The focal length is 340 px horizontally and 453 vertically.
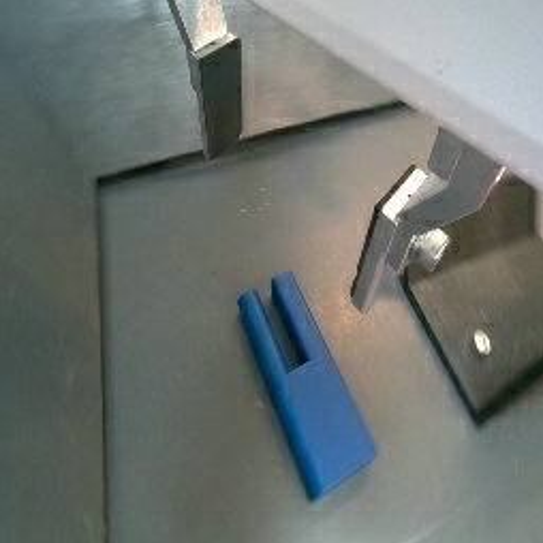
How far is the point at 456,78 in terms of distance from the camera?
6.4cm

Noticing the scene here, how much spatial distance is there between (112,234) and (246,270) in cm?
10.7

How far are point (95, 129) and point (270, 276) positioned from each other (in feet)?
0.55

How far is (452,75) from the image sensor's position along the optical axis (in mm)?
64

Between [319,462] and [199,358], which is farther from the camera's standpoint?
[199,358]

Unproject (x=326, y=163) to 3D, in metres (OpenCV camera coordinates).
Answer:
(0.049, -0.072, 0.301)

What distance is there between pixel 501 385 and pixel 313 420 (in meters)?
0.12

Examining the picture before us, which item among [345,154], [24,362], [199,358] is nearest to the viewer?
[24,362]

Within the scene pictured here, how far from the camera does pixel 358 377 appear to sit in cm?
21.0

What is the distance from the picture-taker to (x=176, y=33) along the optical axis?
0.27 meters

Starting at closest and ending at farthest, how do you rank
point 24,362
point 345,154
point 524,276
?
1. point 24,362
2. point 524,276
3. point 345,154

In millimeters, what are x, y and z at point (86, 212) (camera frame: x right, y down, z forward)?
(-137, -33, 244)

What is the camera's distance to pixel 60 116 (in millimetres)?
257

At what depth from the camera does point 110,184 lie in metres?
0.28

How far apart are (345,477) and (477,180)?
0.13 meters

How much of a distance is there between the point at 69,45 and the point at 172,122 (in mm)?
86

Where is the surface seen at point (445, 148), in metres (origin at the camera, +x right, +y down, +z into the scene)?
(0.046, -0.024, 0.089)

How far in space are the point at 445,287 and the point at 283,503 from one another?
0.15 m

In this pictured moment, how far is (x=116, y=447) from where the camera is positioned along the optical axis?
18.5 centimetres

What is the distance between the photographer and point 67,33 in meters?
0.25

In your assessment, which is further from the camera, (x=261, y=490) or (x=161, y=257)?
(x=161, y=257)

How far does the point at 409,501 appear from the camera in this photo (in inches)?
7.04
